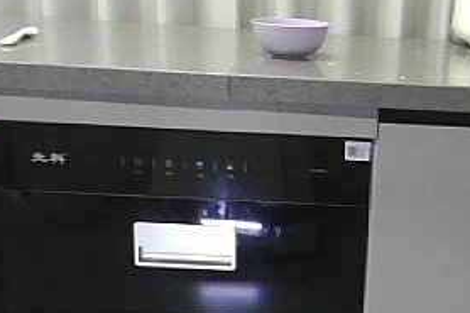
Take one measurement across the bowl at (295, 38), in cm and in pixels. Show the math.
Real size ≈ 11.4 cm
Opposite edges: (256, 38), (323, 38)
Size in the image = 323 - 256 = 67 px
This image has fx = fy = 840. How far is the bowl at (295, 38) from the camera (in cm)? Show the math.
Distance from the camera = focal length · real size / size in the image = 840 · 11.4 / 67 = 142.9 cm
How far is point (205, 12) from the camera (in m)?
1.879
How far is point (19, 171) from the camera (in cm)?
131.8
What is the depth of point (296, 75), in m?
1.292
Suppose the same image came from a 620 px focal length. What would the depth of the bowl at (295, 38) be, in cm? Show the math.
Distance from the camera = focal length · real size / size in the image = 620 · 11.4 / 67 = 105.5 cm
